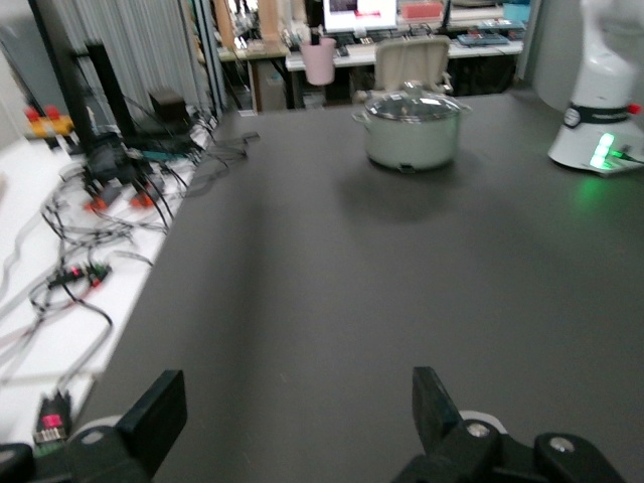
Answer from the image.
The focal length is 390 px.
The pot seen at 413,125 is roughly 25.0 centimetres across.
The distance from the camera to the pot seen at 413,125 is 90.2 centimetres.
